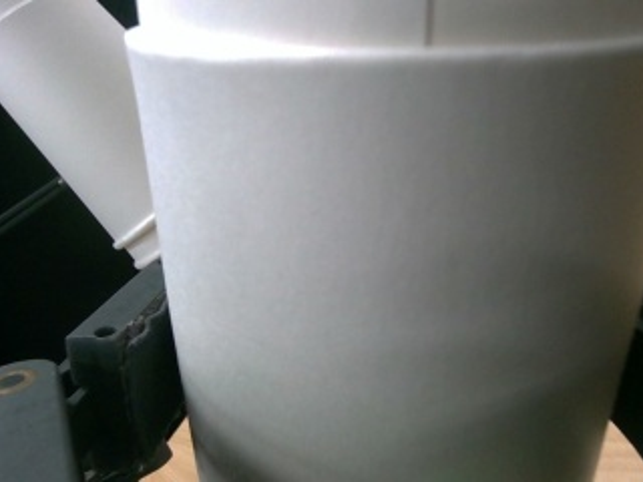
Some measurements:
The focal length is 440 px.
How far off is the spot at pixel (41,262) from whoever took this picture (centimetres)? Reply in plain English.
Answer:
Along the camera's viewing axis, the spot at pixel (41,262) is 127.0 centimeters out.
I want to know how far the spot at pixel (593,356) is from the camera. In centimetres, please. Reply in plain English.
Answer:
From where the picture was taken, the spot at pixel (593,356) is about 5.6 centimeters away.
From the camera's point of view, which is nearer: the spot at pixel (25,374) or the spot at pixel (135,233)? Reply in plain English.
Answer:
Of the spot at pixel (25,374) and the spot at pixel (135,233), nearest the camera position is the spot at pixel (25,374).
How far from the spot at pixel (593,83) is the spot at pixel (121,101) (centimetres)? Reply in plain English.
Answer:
A straight line from the spot at pixel (121,101) to the spot at pixel (593,83) would be 20.4 centimeters long.
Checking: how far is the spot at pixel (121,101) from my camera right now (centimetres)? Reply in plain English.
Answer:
The depth at the spot at pixel (121,101) is 20.1 centimeters.
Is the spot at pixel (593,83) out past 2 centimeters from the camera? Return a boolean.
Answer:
true
